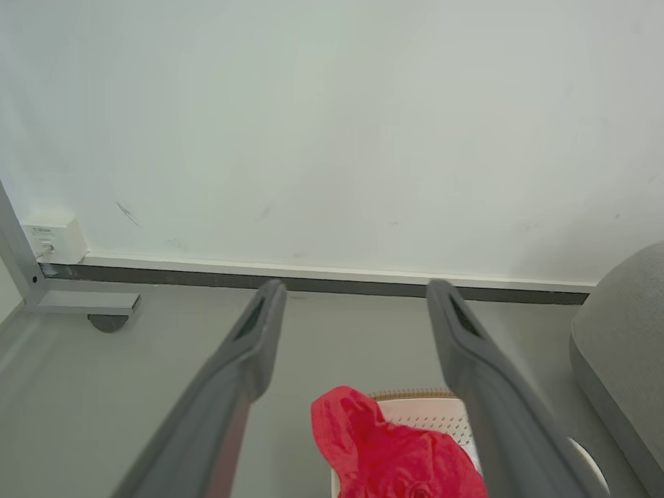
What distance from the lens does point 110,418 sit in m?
0.55

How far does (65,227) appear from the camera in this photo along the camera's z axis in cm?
69.6

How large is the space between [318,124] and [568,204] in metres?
0.56

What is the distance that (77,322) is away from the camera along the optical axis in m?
0.71

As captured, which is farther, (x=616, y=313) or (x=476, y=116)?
(x=476, y=116)

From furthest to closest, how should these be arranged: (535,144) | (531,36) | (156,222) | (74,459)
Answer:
(156,222) > (535,144) > (531,36) > (74,459)

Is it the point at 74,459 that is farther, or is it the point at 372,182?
the point at 372,182

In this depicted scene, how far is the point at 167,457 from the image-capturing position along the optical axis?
5.8 centimetres

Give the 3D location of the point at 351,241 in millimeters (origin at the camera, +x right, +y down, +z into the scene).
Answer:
(44, -18, 777)

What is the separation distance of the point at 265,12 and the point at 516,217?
0.62 metres

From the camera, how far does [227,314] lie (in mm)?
763

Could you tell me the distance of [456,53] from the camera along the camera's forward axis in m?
0.58

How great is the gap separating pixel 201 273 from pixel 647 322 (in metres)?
0.83

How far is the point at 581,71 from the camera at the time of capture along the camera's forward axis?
589 mm

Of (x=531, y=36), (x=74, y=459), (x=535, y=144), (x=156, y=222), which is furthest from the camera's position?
(x=156, y=222)

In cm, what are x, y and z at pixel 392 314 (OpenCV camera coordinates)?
(14.2, 15.3, 80.7)

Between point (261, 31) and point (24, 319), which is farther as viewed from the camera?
point (24, 319)

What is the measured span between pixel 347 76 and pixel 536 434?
24.67 inches

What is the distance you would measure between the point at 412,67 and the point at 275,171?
0.30 meters

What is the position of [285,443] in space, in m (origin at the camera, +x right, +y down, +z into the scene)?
(-0.072, 0.304, 0.538)

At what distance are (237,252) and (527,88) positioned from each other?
0.65 metres

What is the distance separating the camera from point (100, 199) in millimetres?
712

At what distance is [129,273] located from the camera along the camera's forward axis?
79.6 centimetres
